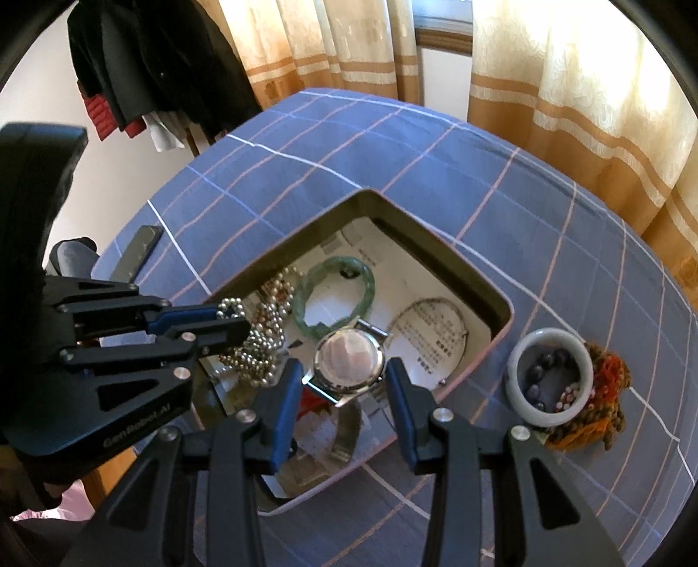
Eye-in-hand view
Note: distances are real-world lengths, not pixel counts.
The straight-line distance between the point at x=326, y=261 and the point at x=522, y=195 is 220 millimeters.
The 3D distance between the point at x=484, y=162 and the point at x=456, y=255 comes to 182 millimeters.
Measured from the camera, the point at x=361, y=87 is 566 millimeters away.
Weighing the point at x=326, y=261 against the point at x=484, y=162 for camera distance, the nearer is the point at x=326, y=261.
The range from the camera to the point at x=456, y=255 is 161 millimeters.
Measured in 3D, the distance from the point at x=145, y=219 to the point at x=361, y=87 is 631 millimeters.
Along the camera's viewing axis, the point at x=145, y=219 is 331 millimeters out.
